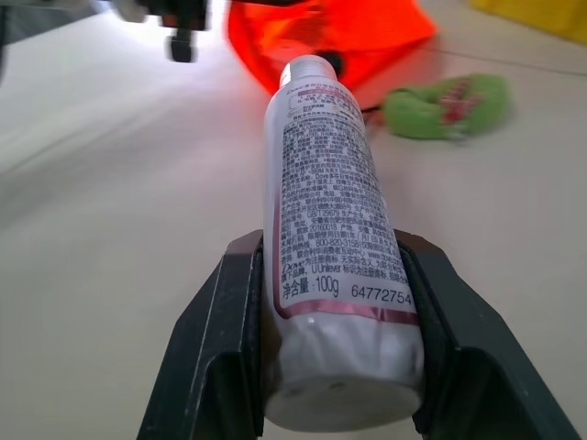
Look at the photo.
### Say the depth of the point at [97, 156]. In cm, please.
The camera is 25.3 centimeters from the point at [97, 156].

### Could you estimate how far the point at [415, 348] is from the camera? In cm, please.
6.1 centimeters from the camera.

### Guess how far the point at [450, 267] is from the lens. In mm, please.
About 69 millimeters from the camera.

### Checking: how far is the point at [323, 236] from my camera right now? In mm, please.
Roughly 67 millimeters.

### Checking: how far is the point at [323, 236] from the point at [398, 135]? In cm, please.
About 17.5 centimeters, straight-line.

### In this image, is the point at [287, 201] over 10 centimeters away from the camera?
No.

